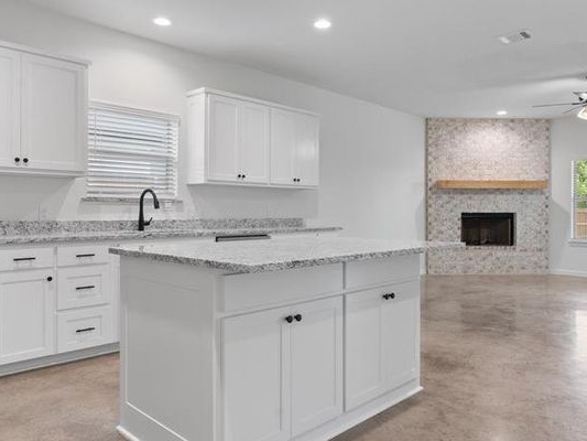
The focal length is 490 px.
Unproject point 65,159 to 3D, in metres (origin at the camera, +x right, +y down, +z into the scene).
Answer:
(-1.77, -0.47, 3.89)

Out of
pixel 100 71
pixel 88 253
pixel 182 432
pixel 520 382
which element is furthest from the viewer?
pixel 100 71

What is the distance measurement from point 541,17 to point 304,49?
7.16 feet

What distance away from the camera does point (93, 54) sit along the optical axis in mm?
4395

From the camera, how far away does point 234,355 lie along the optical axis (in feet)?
6.24

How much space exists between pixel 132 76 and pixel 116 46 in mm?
280

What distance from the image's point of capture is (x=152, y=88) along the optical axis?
4821 mm

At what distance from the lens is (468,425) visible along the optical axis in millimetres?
2469

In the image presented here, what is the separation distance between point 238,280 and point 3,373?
2.41m

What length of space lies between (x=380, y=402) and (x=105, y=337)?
222 cm

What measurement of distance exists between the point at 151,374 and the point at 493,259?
7.52m

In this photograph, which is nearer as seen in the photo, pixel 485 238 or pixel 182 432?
pixel 182 432

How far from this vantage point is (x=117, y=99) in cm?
455

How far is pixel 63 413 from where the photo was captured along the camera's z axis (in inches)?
106

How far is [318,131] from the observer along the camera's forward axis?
631cm

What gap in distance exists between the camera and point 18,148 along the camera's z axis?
3648mm

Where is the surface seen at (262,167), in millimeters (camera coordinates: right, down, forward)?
(-334, -579, 5404)

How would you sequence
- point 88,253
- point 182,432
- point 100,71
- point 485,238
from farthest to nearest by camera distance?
1. point 485,238
2. point 100,71
3. point 88,253
4. point 182,432

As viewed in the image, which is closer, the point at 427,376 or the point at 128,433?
the point at 128,433

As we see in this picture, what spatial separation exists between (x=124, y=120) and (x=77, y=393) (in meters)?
2.57

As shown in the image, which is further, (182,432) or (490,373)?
(490,373)

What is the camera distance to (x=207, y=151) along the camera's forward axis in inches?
192

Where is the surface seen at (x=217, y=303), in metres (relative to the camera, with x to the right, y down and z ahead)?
(-0.29, 0.32, 1.86)
